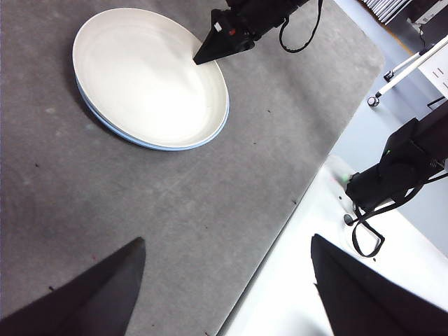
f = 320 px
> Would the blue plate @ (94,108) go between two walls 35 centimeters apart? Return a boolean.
True
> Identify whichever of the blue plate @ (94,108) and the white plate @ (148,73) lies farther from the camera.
white plate
